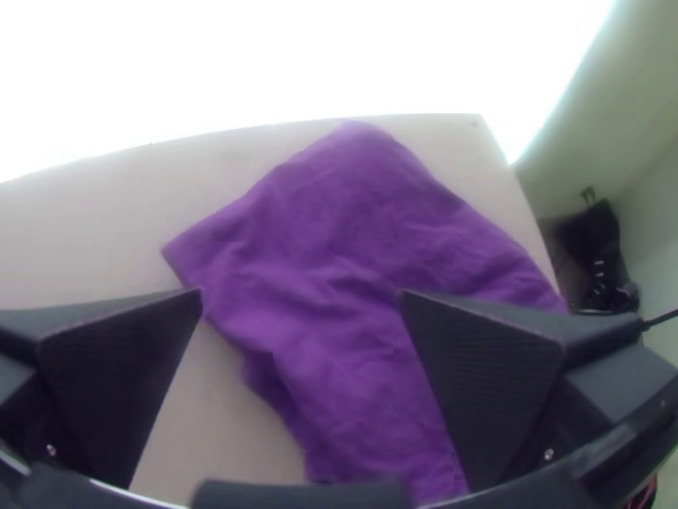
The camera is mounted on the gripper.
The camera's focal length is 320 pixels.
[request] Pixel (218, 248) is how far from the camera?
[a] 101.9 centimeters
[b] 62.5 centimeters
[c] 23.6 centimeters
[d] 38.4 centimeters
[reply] [c]
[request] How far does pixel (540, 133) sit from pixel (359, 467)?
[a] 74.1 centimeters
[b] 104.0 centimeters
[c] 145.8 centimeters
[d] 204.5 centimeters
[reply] [a]
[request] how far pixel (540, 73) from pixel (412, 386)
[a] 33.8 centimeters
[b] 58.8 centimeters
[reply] [b]
